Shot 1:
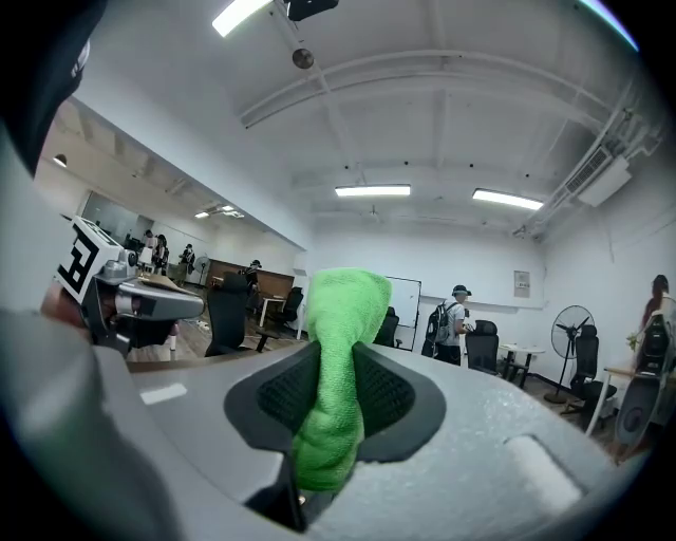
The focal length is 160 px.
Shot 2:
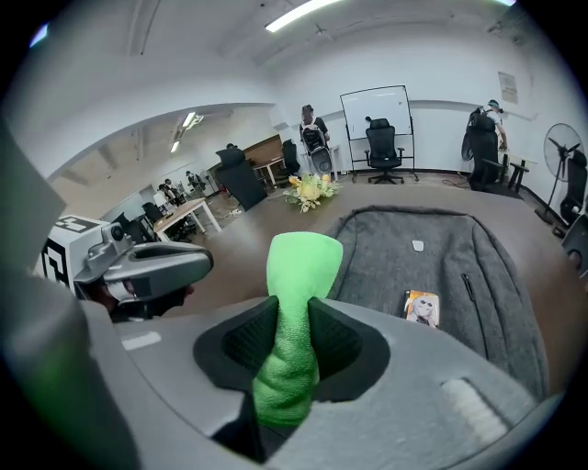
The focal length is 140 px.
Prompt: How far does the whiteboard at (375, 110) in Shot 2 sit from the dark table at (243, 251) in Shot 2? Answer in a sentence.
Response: The distance from the dark table at (243, 251) in Shot 2 to the whiteboard at (375, 110) in Shot 2 is 9.8 ft.

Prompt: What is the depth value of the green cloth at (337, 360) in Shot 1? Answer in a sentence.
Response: The green cloth at (337, 360) in Shot 1 has a depth from the camera of 0.3 ft.

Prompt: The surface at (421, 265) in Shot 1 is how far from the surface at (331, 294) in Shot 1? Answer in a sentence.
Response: The Euclidean distance from the surface at (331, 294) in Shot 1 to the surface at (421, 265) in Shot 1 measures 11.3 ft.

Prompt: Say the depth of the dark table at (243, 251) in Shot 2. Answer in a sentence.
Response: Relative to the camera, the dark table at (243, 251) in Shot 2 sits at a depth of 1.2 ft.

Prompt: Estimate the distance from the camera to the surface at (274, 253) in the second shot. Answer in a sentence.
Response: Looking through the camera, the surface at (274, 253) in the second shot is about 0.4 ft away.

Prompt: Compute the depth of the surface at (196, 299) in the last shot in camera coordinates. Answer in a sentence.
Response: The surface at (196, 299) in the last shot appears at a camera distance of 0.8 ft.

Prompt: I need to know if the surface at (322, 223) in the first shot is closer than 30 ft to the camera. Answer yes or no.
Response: Yes

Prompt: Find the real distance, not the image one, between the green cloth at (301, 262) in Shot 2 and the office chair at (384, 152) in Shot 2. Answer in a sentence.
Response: Taking depth into account, the green cloth at (301, 262) in Shot 2 and the office chair at (384, 152) in Shot 2 are 9.1 ft apart.

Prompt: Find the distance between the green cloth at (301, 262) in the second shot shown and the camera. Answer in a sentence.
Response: As far as I can tell, the green cloth at (301, 262) in the second shot shown is 0.3 ft from the camera.

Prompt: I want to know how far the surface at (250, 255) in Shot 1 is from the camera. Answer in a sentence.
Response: The camera sees the surface at (250, 255) in Shot 1 at a depth of 16.1 ft.

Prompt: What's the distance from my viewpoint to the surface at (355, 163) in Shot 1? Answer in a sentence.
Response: The distance from the camera to the surface at (355, 163) in Shot 1 comes out to 7.8 ft.

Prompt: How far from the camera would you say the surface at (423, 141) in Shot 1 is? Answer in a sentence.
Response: Looking through the camera, the surface at (423, 141) in Shot 1 is about 5.8 ft away.

